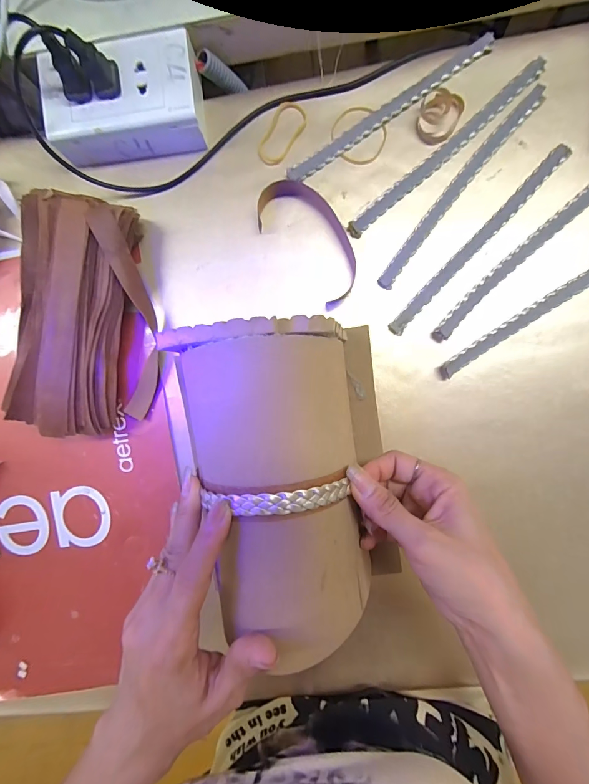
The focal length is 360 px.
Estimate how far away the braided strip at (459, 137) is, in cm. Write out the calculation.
Endpoints: (350, 234), (545, 61)
Actual size: about 21.0 cm
Apparent size = sqrt((545 - 350)^2 + (234 - 61)^2) = 261 px
Distance = focal length * actual size / apparent size = 360 * 21.0 / 261 = 29.0 cm
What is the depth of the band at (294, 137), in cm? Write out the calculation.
Endpoints: (298, 103), (267, 166)
Actual size: about 5.9 cm
Apparent size = sqrt((298 - 267)^2 + (166 - 103)^2) = 70 px
Distance = focal length * actual size / apparent size = 360 * 5.9 / 70 = 30.3 cm
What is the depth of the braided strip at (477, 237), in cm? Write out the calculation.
Endpoints: (566, 147), (391, 332)
Actual size: about 20.7 cm
Apparent size = sqrt((566 - 391)^2 + (332 - 147)^2) = 255 px
Distance = focal length * actual size / apparent size = 360 * 20.7 / 255 = 29.2 cm
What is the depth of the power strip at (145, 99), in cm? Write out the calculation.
Endpoints: (42, 112), (202, 88)
Actual size: about 13.2 cm
Apparent size = sqrt((202 - 42)^2 + (112 - 88)^2) = 162 px
Distance = focal length * actual size / apparent size = 360 * 13.2 / 162 = 29.3 cm
